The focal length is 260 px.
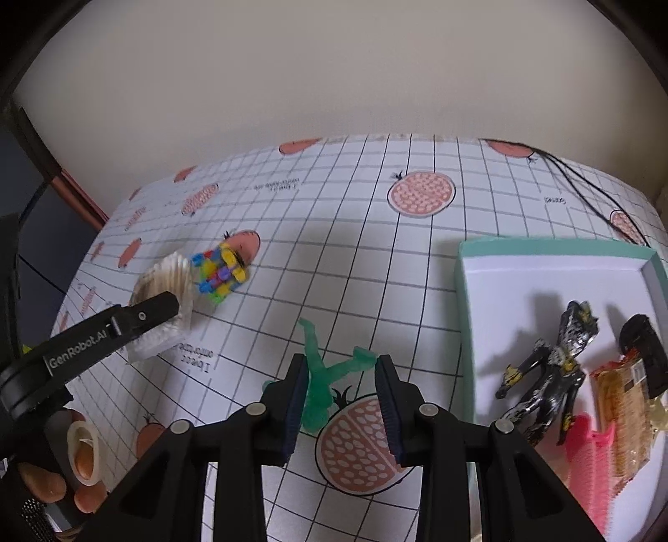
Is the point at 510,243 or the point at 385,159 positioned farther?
the point at 385,159

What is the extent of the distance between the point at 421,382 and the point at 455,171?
0.21 meters

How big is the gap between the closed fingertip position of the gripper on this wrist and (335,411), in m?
0.04

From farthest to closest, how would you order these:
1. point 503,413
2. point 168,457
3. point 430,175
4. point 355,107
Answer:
point 355,107 → point 430,175 → point 503,413 → point 168,457

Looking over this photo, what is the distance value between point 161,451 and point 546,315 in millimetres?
214

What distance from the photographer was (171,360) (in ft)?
0.67

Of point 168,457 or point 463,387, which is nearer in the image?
point 168,457

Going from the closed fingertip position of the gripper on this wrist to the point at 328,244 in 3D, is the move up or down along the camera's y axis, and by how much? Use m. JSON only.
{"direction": "up", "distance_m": 0.079}

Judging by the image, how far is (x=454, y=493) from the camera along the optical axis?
4.1 cm

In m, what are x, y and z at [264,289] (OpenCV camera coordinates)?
(-0.063, -0.004, 0.214)

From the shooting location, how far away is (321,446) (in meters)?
0.14

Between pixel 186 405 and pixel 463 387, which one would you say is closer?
pixel 463 387

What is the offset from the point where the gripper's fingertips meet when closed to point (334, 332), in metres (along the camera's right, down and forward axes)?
(-0.004, -0.009, 0.048)

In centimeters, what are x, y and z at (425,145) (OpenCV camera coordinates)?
(10.4, -17.9, 25.9)

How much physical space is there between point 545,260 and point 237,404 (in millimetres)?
254

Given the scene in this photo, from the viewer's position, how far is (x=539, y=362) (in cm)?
10.9

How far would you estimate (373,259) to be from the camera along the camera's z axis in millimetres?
199

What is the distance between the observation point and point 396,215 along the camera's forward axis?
21.5 centimetres

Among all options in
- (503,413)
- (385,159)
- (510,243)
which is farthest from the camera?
(385,159)

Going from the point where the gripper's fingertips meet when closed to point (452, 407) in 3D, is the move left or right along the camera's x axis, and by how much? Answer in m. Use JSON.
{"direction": "right", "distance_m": 0.067}

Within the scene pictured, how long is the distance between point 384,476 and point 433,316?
0.11 meters

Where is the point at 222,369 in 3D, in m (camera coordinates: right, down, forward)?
(-0.094, 0.061, 0.186)

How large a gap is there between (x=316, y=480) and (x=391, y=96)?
430 millimetres

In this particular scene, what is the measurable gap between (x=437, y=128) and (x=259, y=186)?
0.27 metres

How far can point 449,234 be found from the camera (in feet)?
0.63

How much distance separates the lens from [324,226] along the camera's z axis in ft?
0.76

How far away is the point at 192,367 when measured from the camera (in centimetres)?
19.5
